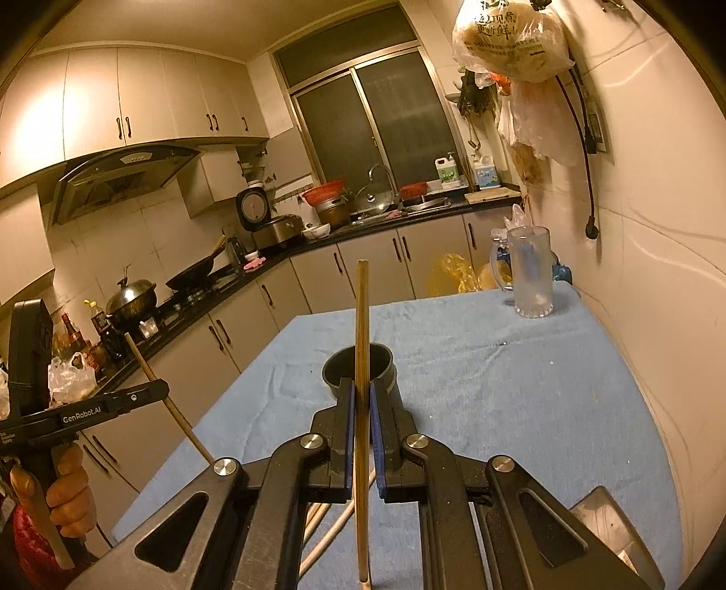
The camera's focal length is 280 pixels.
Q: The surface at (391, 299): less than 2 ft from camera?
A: No.
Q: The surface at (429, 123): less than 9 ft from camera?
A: Yes.
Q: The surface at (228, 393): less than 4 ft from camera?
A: Yes.
